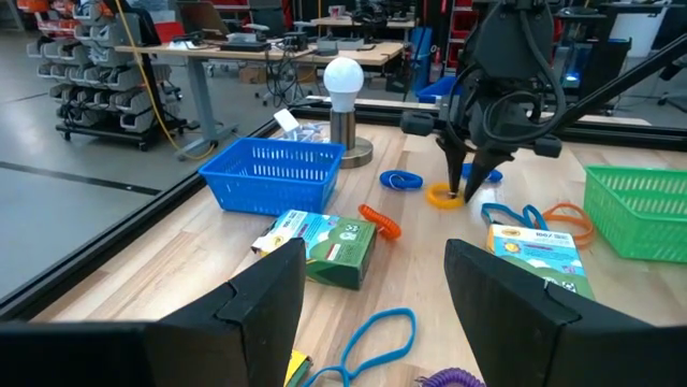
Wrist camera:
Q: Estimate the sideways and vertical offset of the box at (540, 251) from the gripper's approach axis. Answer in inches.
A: It's 6.5 in to the right and 3.8 in down.
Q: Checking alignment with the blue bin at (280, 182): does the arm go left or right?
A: My answer: left.
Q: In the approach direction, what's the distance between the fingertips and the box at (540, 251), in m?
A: 0.181 m forward.
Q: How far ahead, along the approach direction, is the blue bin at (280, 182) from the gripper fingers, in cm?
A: Around 26.1 cm forward.
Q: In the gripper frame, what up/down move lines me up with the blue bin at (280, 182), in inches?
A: Move the gripper 2.3 in down.
